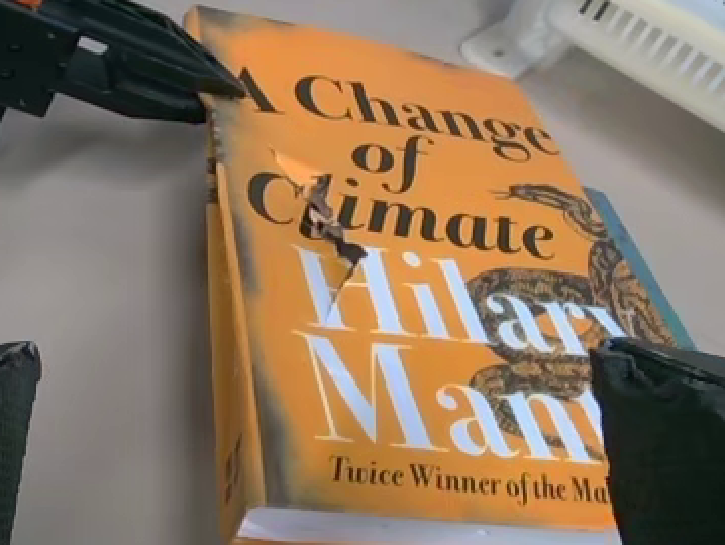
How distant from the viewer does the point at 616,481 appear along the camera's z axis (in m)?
0.097

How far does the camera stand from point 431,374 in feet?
0.757

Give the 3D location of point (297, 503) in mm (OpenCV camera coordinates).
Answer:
(-15, 53, 182)

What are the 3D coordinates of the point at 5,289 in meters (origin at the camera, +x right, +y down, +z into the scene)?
(-0.121, 0.006, 0.256)

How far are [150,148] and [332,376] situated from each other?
0.585ft

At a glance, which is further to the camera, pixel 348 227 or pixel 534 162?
pixel 534 162

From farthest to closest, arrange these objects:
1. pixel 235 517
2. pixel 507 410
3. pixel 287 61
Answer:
1. pixel 287 61
2. pixel 507 410
3. pixel 235 517

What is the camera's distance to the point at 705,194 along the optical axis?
1.856 ft

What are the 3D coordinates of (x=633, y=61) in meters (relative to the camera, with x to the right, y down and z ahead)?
(0.157, -0.124, 0.496)

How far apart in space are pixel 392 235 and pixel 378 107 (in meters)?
0.079

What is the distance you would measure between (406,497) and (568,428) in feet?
0.204

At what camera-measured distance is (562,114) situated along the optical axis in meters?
0.569

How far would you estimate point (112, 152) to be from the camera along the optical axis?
0.333 metres

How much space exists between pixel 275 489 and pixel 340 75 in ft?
0.672

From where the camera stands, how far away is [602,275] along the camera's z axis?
0.300 metres

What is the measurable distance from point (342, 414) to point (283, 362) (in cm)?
2.1

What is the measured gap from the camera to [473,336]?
9.83 inches

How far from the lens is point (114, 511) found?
219mm

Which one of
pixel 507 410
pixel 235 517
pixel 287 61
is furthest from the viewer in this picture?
pixel 287 61

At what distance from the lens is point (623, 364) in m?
0.097

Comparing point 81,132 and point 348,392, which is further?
point 81,132

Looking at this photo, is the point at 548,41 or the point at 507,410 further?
the point at 548,41

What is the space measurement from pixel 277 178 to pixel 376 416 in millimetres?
97
